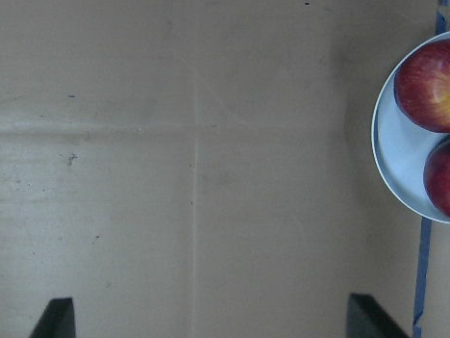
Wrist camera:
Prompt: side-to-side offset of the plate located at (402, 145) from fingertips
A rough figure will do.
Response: 0.20 meters right

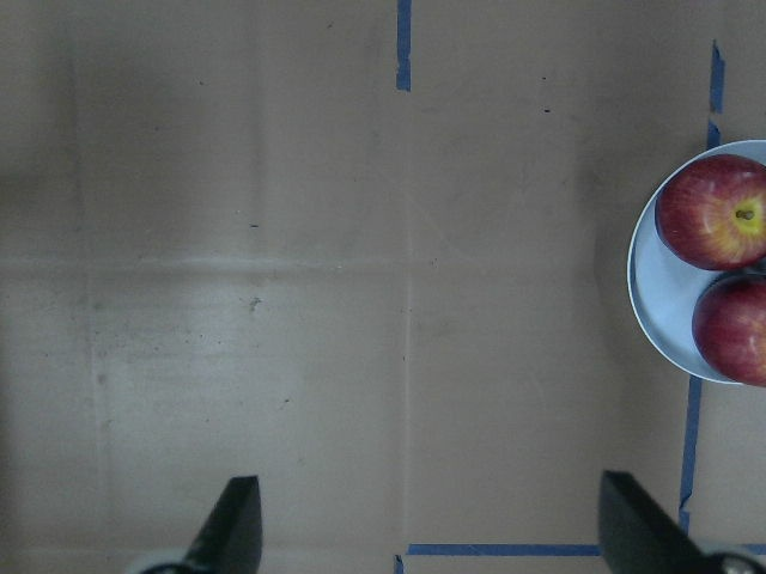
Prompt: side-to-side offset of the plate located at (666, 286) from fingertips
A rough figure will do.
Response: 0.20 meters right

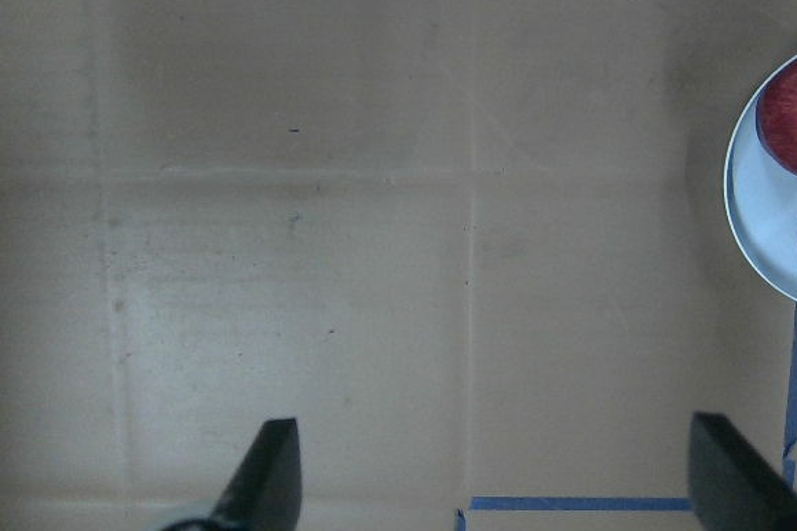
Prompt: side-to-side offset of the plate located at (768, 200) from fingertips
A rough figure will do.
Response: 0.20 meters right

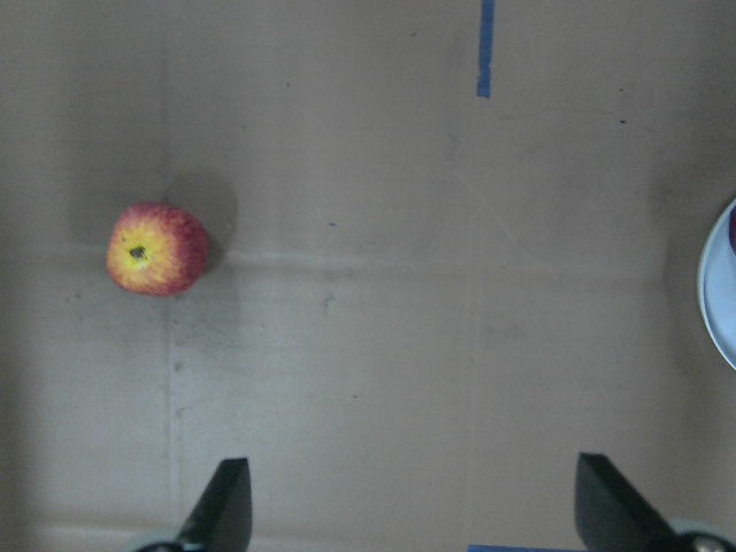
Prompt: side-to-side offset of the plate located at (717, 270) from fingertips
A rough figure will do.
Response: 0.25 meters right

